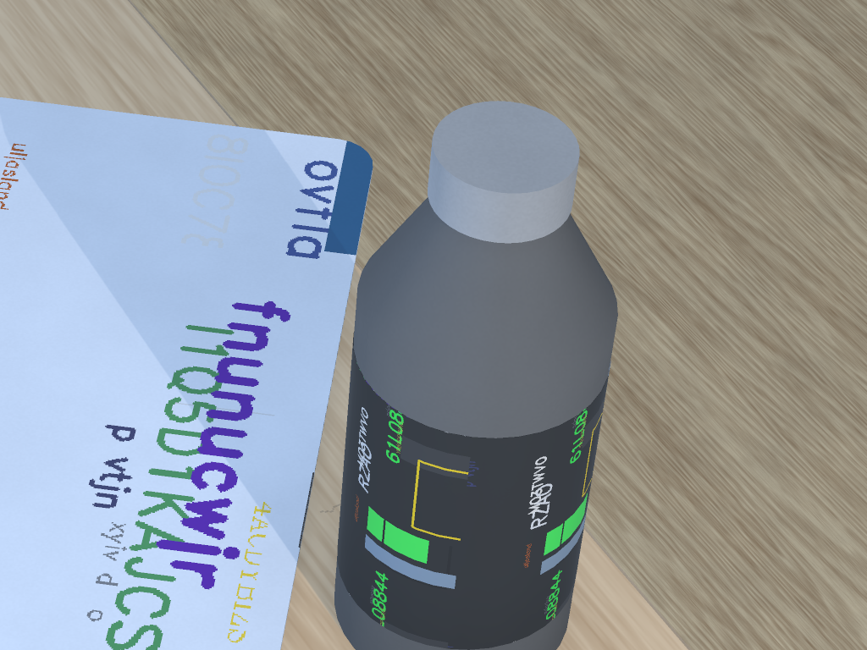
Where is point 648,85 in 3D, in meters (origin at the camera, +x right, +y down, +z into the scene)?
(0.180, -0.200, 2.284)

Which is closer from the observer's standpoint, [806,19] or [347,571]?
[347,571]

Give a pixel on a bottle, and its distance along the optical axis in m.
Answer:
(475, 399), 0.563 m

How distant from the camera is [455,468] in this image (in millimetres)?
577

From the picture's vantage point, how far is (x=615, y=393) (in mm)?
2002

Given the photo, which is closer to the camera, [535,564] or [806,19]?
[535,564]

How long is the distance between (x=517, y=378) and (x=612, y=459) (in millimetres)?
1397

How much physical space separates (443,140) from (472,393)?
2.07 inches

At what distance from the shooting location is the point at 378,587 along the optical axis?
0.612 m

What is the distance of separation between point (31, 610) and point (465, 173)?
16.3 cm

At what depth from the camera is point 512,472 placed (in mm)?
578

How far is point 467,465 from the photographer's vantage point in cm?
57.6

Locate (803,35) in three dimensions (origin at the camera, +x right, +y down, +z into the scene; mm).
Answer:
(318, -249, 2354)

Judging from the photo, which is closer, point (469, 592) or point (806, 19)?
point (469, 592)

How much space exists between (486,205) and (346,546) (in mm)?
109

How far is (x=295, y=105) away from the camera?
222.8 cm

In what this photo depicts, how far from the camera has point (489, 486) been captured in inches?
22.82

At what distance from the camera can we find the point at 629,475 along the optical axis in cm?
194.1
